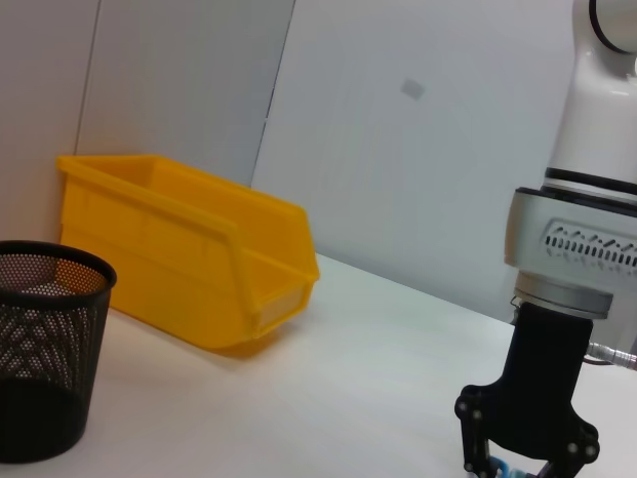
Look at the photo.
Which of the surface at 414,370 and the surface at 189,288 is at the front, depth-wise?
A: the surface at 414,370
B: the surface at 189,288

B

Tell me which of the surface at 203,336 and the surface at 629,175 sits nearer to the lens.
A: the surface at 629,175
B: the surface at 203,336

A

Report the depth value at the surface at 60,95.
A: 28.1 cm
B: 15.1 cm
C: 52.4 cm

C

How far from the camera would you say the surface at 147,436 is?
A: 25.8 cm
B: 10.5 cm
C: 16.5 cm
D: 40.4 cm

D

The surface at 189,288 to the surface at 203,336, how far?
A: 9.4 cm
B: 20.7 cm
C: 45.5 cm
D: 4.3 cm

D

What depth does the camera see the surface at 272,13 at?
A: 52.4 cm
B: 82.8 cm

B

